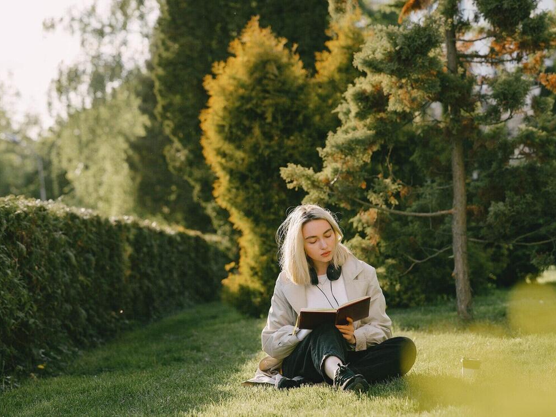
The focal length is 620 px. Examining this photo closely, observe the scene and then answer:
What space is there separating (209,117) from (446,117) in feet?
16.1

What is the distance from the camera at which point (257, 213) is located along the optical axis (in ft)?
38.1

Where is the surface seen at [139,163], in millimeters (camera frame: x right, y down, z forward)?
(-6030, -1958, 26992)

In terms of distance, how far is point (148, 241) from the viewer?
12966 millimetres

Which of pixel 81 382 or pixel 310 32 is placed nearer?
pixel 81 382

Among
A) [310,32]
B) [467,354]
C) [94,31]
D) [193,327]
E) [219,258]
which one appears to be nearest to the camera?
[467,354]

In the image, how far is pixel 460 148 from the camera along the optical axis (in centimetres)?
831

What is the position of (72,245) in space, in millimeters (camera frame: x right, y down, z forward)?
(-2913, 526, 8813)

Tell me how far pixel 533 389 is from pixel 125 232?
8.52 m

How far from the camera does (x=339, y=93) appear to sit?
11736 mm

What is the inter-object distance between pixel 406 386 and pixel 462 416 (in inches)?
38.0

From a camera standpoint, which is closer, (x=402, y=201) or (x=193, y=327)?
(x=402, y=201)

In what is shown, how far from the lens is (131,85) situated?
89.1 ft

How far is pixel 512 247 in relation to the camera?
12.8m

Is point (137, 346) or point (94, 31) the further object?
point (94, 31)

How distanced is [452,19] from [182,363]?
221 inches

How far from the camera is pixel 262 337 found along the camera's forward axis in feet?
16.4

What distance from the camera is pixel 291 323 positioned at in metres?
5.16

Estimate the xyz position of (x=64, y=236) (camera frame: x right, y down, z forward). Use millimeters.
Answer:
(-2871, 371, 8367)

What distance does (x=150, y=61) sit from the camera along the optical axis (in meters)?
26.8

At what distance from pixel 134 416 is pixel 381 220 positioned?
497 cm

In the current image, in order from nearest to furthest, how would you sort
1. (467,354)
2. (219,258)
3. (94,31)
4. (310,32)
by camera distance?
(467,354), (310,32), (219,258), (94,31)

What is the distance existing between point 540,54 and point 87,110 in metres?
22.1
